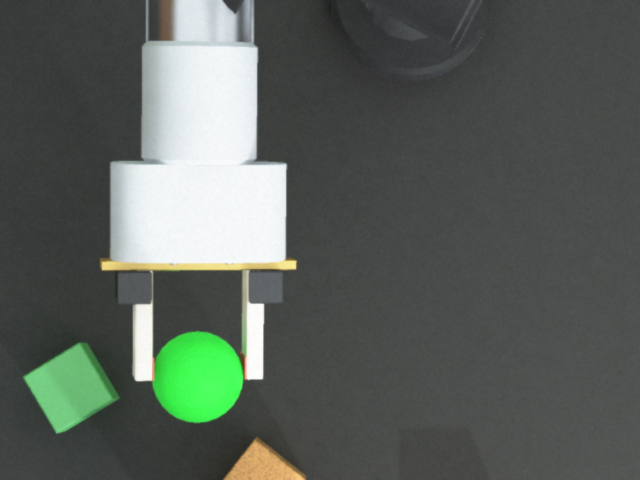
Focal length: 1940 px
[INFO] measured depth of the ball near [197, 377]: 119.0 cm.
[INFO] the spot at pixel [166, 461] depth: 134.1 cm.
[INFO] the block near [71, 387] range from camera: 130.0 cm.
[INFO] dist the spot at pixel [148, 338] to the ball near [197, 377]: 4.0 cm.
